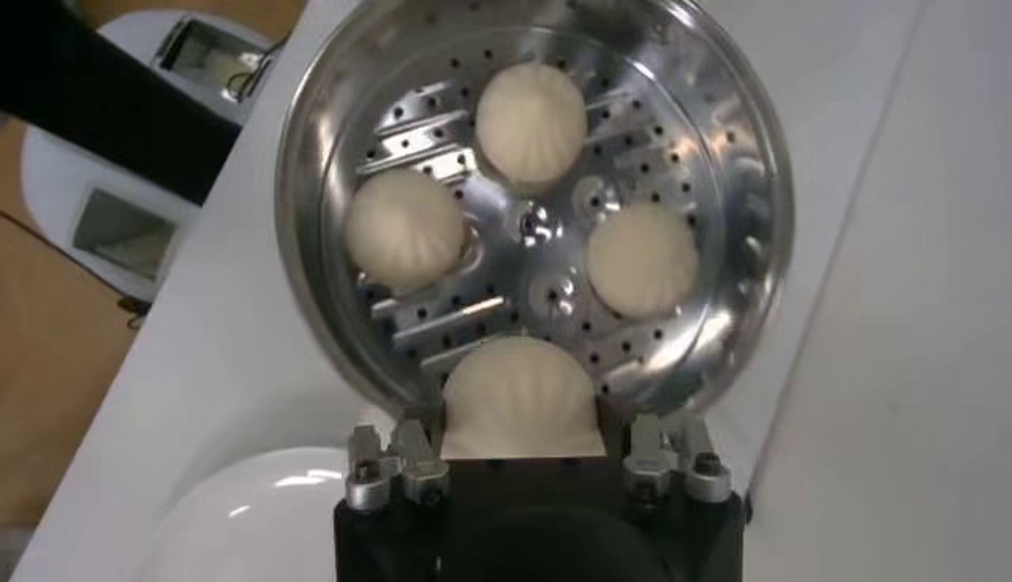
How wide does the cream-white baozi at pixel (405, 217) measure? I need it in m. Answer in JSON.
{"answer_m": 0.075}
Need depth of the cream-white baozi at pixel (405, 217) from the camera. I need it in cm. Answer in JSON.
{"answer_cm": 31.8}
